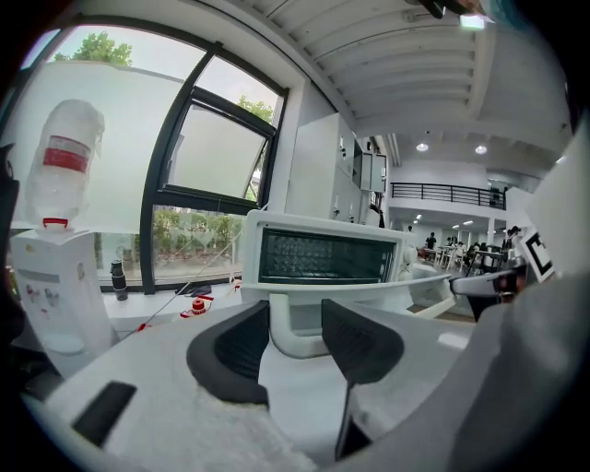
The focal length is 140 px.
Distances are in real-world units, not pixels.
How far would I have to move to get from pixel (395,171) to pixel (258,241) in a straight line?
Answer:
800.5 cm
what is distance of pixel (167,206) to the camera
Answer:
78.0 cm
how far away is pixel (210,149) from the camera in this shot
Answer:
97.4 cm
Estimate the camera's range to pixel (179,152).
Answer:
80.7 cm
